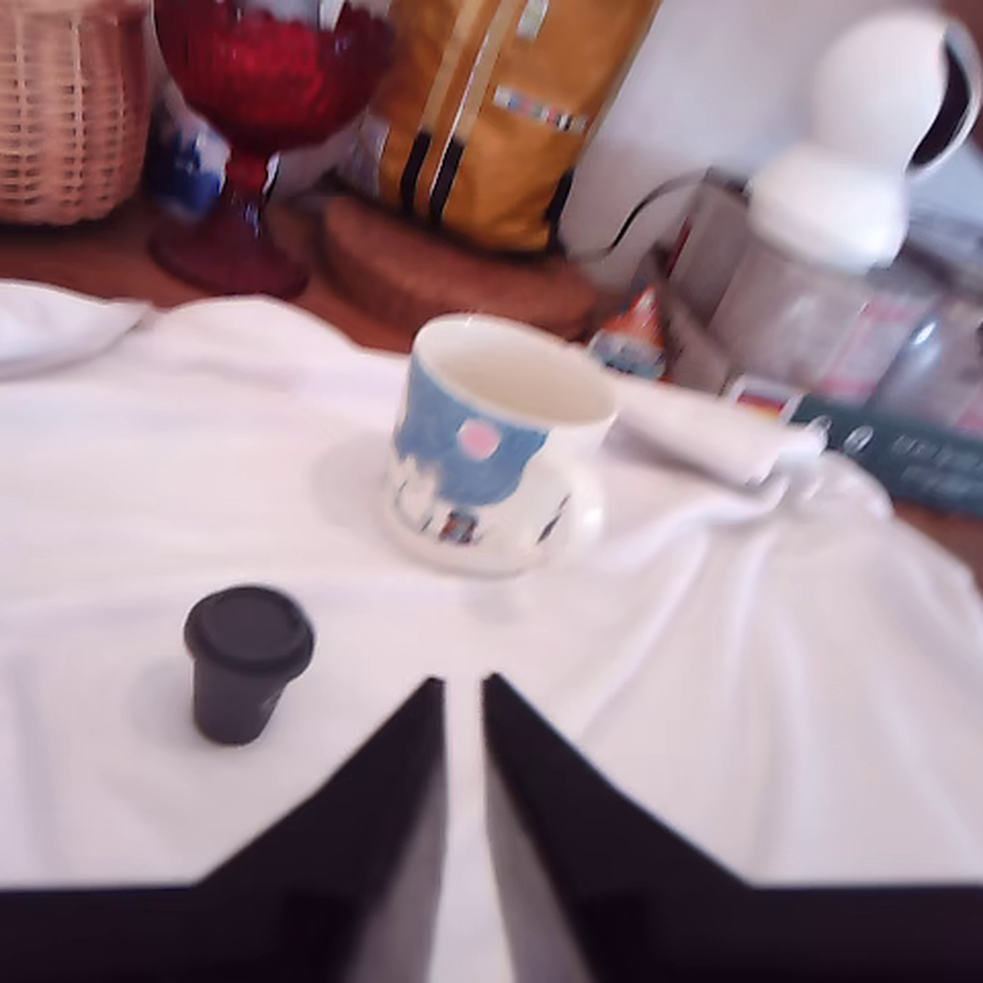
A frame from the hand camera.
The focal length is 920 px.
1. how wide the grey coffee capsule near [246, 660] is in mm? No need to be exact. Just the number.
33
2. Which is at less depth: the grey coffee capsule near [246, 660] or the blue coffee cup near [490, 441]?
grey coffee capsule
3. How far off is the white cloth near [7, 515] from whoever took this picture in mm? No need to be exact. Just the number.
331
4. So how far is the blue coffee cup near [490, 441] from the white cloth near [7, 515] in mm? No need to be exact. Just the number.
174
